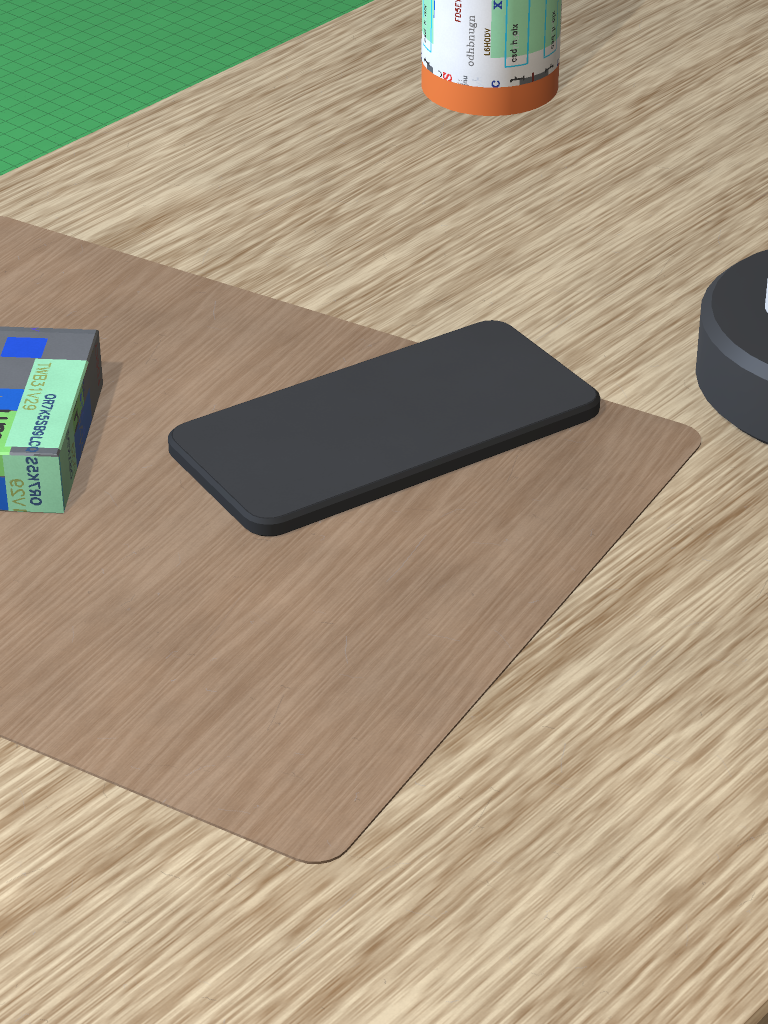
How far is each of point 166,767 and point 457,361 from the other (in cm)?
25.4

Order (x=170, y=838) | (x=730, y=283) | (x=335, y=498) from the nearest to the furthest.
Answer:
(x=170, y=838), (x=335, y=498), (x=730, y=283)

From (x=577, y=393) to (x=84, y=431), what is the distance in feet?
0.630

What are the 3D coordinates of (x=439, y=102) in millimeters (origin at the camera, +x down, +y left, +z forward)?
(-198, -27, 1182)

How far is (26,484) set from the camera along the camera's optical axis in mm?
897

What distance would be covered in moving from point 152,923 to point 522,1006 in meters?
0.115

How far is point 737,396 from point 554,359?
3.12 inches

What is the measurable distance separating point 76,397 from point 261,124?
0.290 meters

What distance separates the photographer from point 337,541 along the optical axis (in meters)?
0.889

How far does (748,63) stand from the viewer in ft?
4.005

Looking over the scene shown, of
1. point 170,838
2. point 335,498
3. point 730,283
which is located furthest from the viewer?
point 730,283

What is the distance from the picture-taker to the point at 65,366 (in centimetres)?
93.8

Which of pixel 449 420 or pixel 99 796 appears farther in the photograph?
pixel 449 420

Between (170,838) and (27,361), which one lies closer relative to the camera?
(170,838)

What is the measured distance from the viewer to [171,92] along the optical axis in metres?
2.848

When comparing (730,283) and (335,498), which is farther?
(730,283)

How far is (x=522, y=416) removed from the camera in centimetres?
94.2

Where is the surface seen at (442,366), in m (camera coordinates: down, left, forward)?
(-0.058, -0.023, 0.971)

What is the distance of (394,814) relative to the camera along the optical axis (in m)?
0.772

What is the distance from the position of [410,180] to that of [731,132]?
0.160 meters

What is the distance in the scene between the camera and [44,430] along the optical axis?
901 mm

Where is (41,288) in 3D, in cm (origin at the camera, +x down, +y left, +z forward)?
(-9.5, 14.6, 103.9)

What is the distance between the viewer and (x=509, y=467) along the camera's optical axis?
928mm
